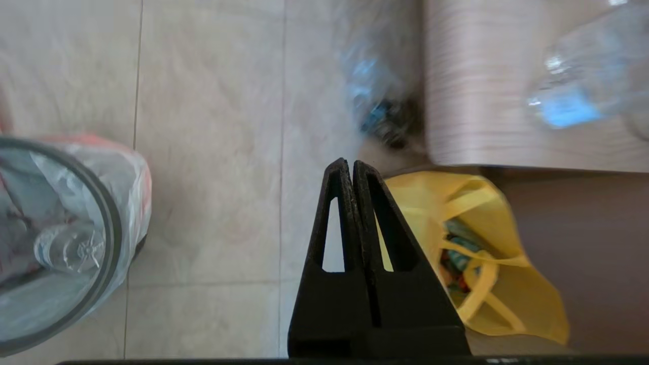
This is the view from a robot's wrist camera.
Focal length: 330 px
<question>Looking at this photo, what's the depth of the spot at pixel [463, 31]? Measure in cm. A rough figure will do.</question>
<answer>41 cm.</answer>
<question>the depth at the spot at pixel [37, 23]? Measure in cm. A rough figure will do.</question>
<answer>63 cm.</answer>
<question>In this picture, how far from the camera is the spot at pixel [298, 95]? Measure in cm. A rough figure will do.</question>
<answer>75 cm.</answer>
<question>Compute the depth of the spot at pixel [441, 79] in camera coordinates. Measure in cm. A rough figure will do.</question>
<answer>43 cm.</answer>
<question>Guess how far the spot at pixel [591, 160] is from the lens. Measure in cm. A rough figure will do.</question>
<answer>44 cm.</answer>
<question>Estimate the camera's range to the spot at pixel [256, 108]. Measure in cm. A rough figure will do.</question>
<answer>72 cm.</answer>
